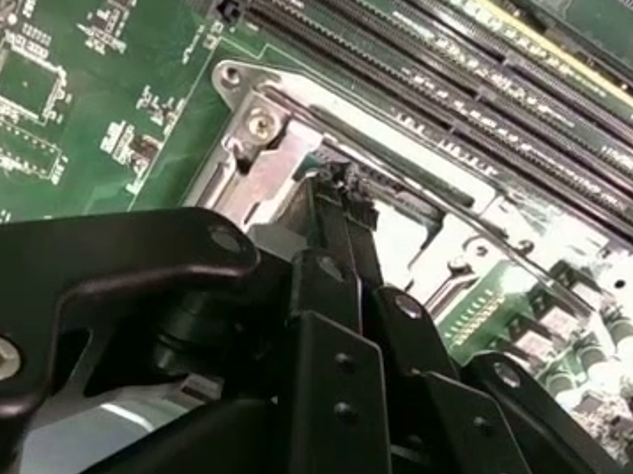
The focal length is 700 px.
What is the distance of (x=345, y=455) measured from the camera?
0.250ft

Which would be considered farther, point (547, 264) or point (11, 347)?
point (547, 264)

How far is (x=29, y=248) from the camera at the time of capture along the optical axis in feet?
0.281

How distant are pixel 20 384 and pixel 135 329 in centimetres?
3.6

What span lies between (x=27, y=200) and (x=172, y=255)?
0.118 metres

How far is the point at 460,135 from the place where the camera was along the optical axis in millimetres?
180

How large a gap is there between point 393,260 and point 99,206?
8.5cm

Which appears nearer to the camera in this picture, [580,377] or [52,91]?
[52,91]

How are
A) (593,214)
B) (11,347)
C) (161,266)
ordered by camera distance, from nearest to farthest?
(11,347), (161,266), (593,214)

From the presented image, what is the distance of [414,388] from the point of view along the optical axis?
0.335 feet

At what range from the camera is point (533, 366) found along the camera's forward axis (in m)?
0.225

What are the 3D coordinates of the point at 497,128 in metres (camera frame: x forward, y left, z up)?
(0.182, -0.046, 0.028)

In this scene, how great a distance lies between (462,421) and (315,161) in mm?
103

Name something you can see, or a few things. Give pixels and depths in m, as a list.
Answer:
- cpu cover [278, 149]: 0.179 m

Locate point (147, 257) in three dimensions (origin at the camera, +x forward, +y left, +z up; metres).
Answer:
(0.097, 0.024, -0.003)

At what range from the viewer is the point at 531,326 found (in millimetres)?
210

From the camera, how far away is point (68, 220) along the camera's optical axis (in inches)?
3.72

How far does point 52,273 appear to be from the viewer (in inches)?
3.30
